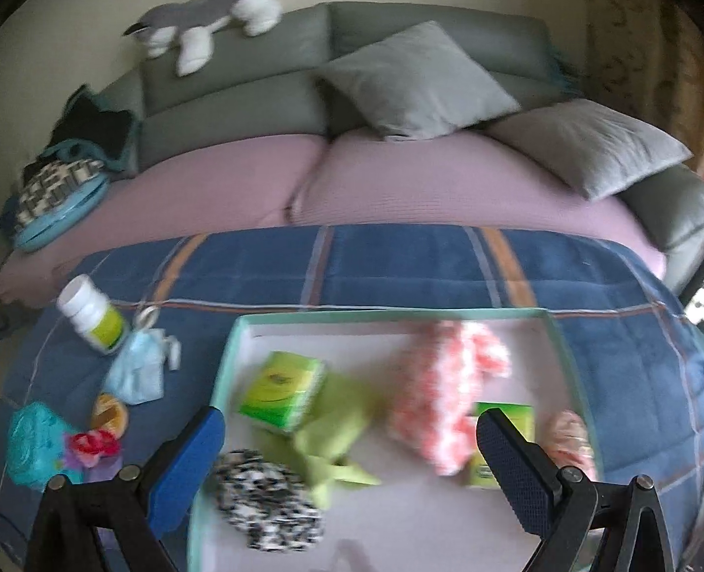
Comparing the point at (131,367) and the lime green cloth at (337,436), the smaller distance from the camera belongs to the lime green cloth at (337,436).
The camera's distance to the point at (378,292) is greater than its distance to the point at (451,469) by 15.3 cm.
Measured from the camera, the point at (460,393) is 17.2 cm away.
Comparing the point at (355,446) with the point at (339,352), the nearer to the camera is the point at (355,446).
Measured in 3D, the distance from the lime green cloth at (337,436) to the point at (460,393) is 8.4 cm.
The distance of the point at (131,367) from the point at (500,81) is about 109.9 cm.
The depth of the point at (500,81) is 70.6 cm.
